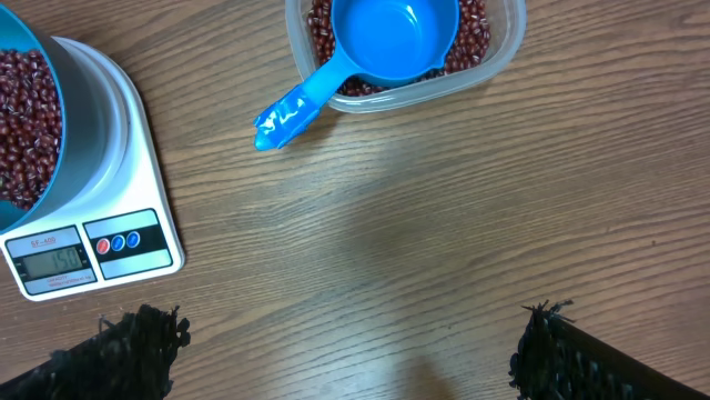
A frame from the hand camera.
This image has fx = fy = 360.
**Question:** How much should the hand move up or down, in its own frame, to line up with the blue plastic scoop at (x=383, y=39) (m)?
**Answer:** 0.068 up

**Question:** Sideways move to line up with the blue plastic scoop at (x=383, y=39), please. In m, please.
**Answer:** 0.022 right

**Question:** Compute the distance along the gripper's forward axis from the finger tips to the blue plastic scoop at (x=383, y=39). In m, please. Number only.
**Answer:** 0.218

